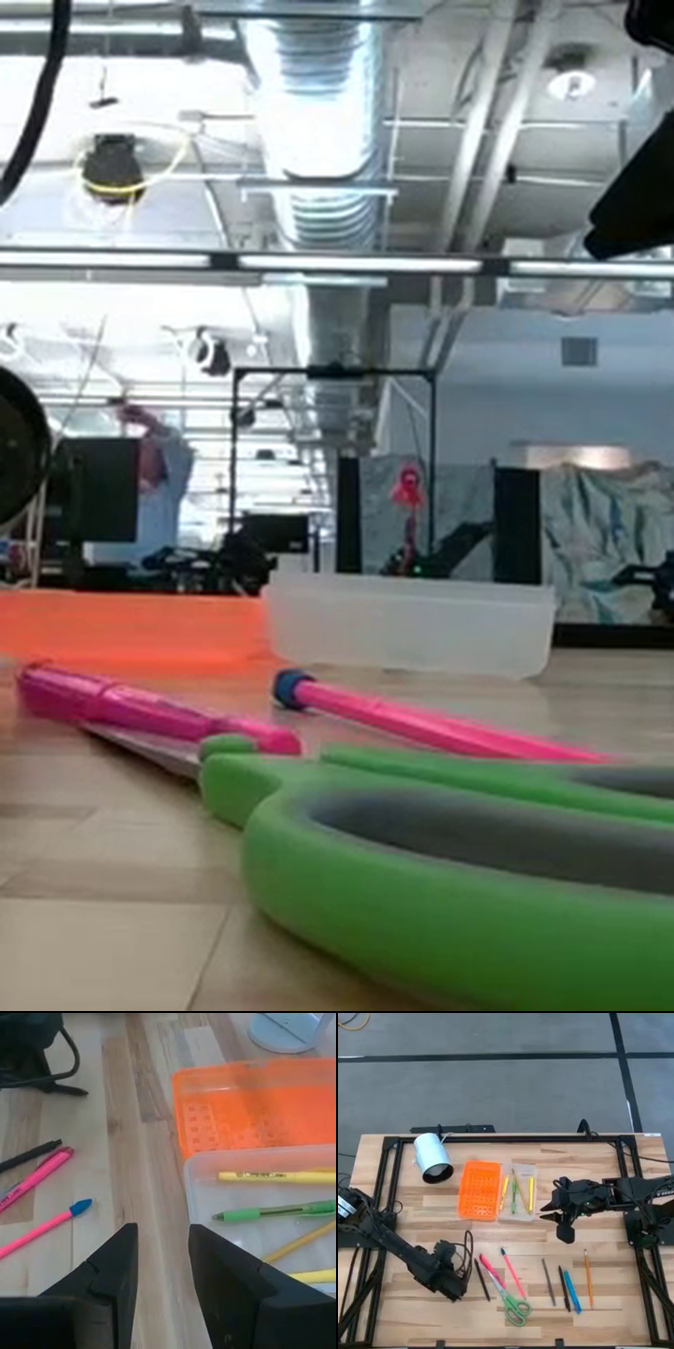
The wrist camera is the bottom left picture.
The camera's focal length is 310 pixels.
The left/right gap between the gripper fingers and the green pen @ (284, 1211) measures 13.5 cm right.
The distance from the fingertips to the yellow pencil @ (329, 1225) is 25.0 cm.
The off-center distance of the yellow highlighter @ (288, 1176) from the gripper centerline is 14.4 cm right.
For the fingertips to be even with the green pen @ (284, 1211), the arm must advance 17.3 cm.
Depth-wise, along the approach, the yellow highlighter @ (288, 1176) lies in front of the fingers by 19.7 cm.
